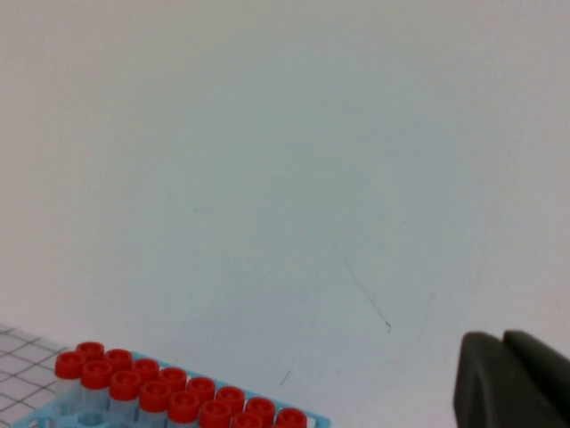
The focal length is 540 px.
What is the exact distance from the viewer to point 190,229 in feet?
2.363

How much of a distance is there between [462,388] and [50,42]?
30.77 inches

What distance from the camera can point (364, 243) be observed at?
0.642 metres

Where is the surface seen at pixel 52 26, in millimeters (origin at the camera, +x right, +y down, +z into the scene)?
(-310, -268, 745)

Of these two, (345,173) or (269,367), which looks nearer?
(345,173)

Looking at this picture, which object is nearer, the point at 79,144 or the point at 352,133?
the point at 352,133

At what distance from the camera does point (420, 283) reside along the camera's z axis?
2.055 feet

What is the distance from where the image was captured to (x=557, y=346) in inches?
23.11

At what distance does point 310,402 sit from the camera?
0.696 meters

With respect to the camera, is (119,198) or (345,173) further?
(119,198)

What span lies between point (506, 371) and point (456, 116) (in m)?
0.536

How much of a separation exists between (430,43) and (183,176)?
0.342 m

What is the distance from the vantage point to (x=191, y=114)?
69.4cm

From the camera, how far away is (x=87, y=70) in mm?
737

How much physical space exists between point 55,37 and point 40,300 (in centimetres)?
38.5

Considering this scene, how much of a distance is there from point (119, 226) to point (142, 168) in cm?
9.2

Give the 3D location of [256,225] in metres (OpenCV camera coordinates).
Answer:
(-0.028, 0.005, 0.686)

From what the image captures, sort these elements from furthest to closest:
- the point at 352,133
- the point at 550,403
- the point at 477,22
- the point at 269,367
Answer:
1. the point at 269,367
2. the point at 352,133
3. the point at 477,22
4. the point at 550,403

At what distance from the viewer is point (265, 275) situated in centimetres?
69.1

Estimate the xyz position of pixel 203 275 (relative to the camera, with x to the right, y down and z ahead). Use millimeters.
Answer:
(-100, 73, 723)

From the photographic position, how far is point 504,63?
0.563 meters

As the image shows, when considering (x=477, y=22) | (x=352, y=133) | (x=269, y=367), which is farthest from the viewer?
(x=269, y=367)

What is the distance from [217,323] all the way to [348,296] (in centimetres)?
18.7
